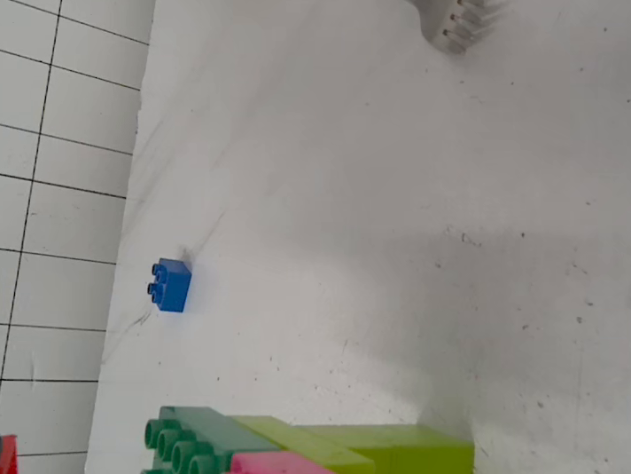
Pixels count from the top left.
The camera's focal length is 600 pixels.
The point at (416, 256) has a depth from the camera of 25.6 cm.
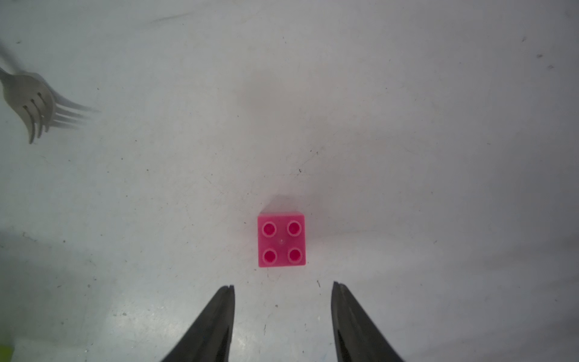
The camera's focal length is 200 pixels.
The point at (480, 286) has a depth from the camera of 16.2 cm.
